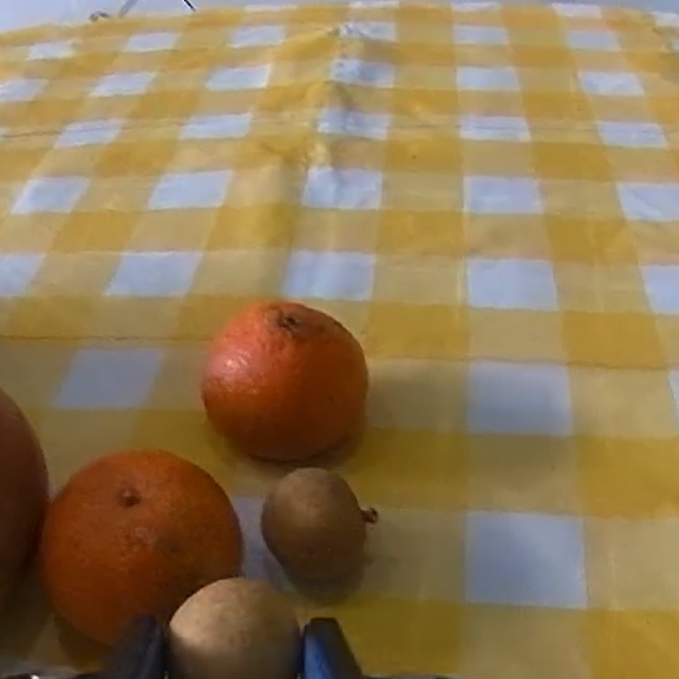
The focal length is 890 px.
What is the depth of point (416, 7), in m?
0.470
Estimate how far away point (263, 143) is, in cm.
36.9
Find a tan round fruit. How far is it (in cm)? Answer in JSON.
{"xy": [237, 633], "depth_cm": 13.3}
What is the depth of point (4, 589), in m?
0.194
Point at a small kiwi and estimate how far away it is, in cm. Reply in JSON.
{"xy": [317, 521], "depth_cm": 20.2}
